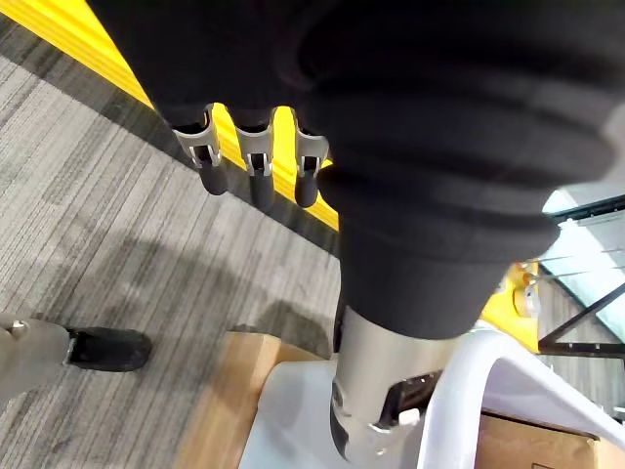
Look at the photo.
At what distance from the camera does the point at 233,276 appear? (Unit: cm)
60.9 cm or so.
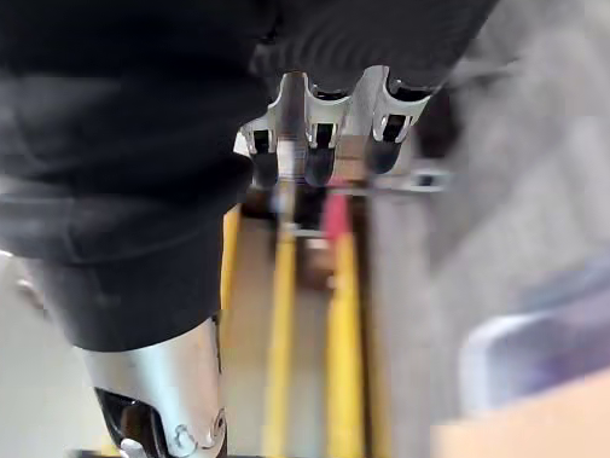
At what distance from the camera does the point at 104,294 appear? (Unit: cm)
5.9 cm or so.
